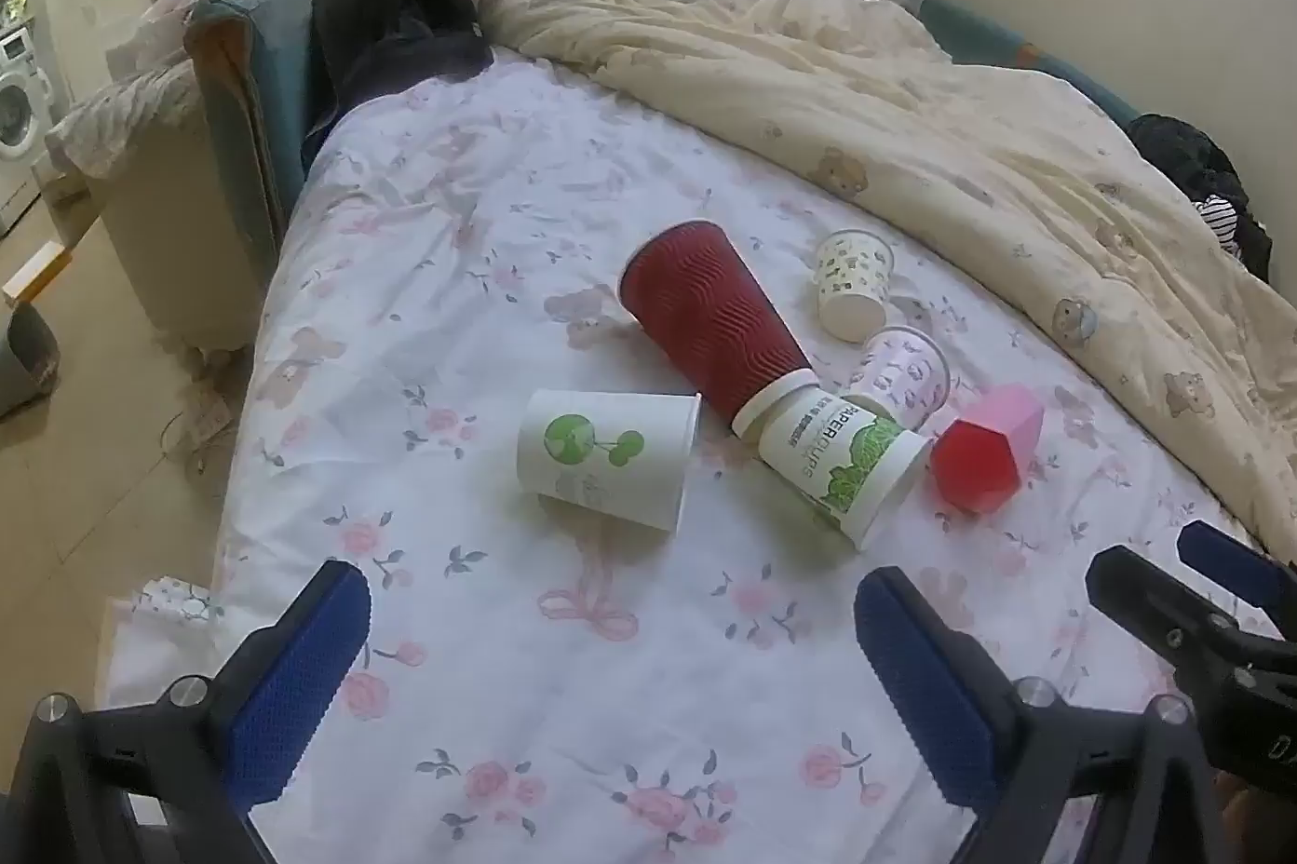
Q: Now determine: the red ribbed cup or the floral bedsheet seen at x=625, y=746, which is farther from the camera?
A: The red ribbed cup.
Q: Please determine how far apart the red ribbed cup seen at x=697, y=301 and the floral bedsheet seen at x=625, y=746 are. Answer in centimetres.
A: 24.3 centimeters.
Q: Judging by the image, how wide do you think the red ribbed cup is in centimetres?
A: 7.2 centimeters.
